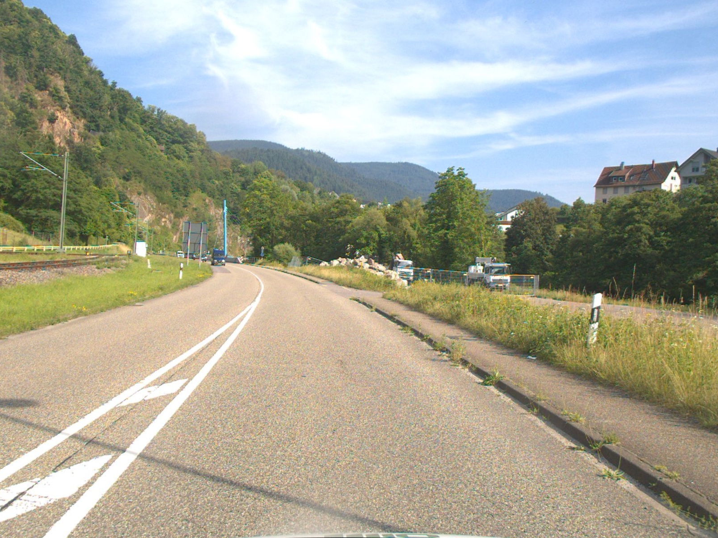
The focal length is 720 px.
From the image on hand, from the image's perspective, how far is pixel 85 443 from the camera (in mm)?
6225

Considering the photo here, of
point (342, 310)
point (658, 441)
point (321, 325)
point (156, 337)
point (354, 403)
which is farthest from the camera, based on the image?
point (342, 310)

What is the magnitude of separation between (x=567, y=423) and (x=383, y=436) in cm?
189

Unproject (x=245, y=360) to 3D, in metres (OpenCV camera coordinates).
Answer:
(-1.86, 1.43, 11.84)

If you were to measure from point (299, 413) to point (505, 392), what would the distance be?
292 centimetres

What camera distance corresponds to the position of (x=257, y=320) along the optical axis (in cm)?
1991

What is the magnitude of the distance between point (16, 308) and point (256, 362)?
35.2 feet

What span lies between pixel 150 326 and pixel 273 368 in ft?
24.0

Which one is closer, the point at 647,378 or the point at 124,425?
the point at 124,425

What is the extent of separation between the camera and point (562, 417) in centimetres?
732

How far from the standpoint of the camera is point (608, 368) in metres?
9.64

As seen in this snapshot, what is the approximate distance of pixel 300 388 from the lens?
9.30m

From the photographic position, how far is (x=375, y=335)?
53.9 feet

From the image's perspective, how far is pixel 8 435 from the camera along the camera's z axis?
21.1 ft

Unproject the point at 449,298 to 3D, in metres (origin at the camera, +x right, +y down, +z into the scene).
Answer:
(2.90, 0.90, 23.31)

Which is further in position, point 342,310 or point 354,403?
point 342,310

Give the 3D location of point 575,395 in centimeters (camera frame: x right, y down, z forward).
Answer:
(253, 141, 856)

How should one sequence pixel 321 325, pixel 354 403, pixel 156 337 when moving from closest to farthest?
pixel 354 403, pixel 156 337, pixel 321 325

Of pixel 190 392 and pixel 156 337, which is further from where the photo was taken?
pixel 156 337

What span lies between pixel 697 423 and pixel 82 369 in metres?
8.07

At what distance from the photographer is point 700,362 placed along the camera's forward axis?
340 inches

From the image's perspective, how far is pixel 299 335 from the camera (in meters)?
16.0

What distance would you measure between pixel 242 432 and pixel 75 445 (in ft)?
4.84
